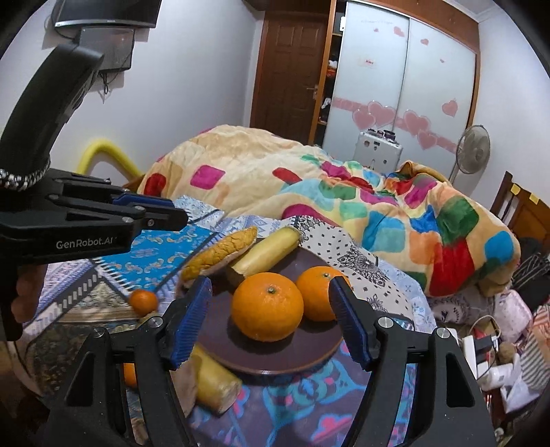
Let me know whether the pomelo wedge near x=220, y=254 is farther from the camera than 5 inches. yes
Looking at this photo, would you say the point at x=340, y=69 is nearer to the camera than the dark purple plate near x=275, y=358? no
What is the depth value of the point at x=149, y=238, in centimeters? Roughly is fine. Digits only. 30
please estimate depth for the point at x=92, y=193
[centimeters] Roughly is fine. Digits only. 12
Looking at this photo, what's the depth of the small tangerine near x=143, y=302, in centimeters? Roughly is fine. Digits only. 18
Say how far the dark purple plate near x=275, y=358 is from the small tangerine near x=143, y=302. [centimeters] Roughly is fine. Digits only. 14
